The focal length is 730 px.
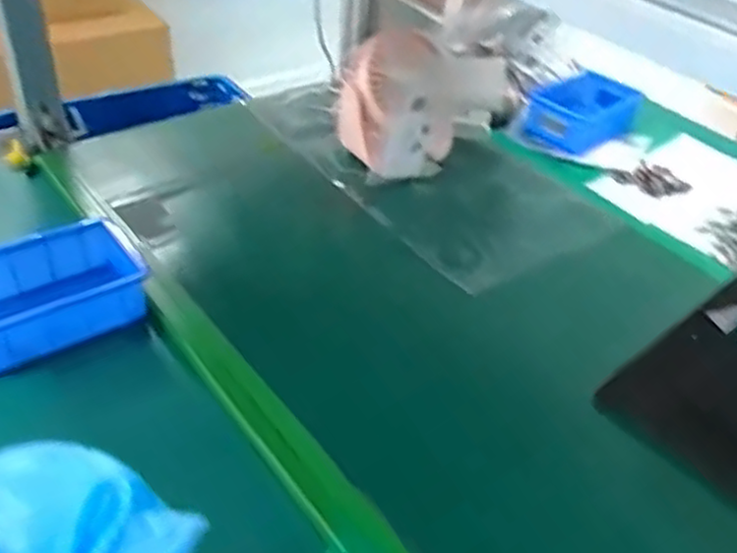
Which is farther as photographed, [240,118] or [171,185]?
[240,118]

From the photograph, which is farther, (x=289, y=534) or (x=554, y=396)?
(x=554, y=396)

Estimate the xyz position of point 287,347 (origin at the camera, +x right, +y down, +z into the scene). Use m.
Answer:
(-0.079, 0.070, 0.717)

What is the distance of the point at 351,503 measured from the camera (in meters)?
0.507

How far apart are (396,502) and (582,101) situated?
1.960 feet

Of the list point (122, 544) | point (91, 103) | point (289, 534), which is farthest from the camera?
point (91, 103)

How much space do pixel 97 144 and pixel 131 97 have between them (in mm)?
457

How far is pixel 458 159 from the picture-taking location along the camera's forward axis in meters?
0.836

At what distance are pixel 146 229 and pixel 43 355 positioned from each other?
16.1 centimetres

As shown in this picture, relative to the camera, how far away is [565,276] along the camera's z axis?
75.5 cm

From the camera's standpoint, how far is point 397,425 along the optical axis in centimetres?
77.4

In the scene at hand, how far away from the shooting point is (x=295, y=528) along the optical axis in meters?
0.493

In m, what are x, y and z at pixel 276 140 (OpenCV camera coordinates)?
(-0.104, -0.156, 0.836)

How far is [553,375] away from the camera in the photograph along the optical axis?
2.566ft

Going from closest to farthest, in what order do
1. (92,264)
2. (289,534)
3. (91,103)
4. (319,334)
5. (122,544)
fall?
(122,544) → (289,534) → (92,264) → (319,334) → (91,103)

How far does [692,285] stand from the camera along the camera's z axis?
0.756m

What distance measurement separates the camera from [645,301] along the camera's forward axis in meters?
0.762

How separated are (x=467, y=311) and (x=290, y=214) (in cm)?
21.2

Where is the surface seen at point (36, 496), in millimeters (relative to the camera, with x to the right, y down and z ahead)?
(-125, 83, 279)

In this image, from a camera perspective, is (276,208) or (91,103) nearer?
(276,208)

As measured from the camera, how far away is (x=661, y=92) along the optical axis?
1728 mm

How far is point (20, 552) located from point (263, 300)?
46.4cm

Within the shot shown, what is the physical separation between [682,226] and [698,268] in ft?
0.258
